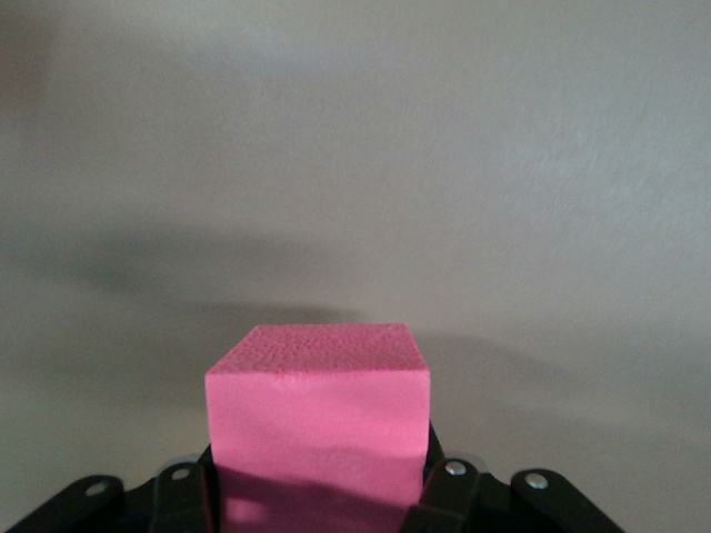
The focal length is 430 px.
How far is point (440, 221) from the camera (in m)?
0.220
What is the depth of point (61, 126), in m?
0.233
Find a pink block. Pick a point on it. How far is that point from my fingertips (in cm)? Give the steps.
Where the fingertips would meet: at (329, 424), depth ≈ 16.4 cm
Pink block: at (319, 408), depth ≈ 11.0 cm
Ahead = object depth - fingertip depth = 11.0 - 16.4 = -5.4 cm
Right of the fingertips ≈ 0.1 cm
Down from the fingertips ≈ -2.4 cm
Straight-line distance = √(ahead² + right² + down²) = √((-5.4)² + 0.1² + (-2.4)²) = 5.9 cm
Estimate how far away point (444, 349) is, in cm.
22.8
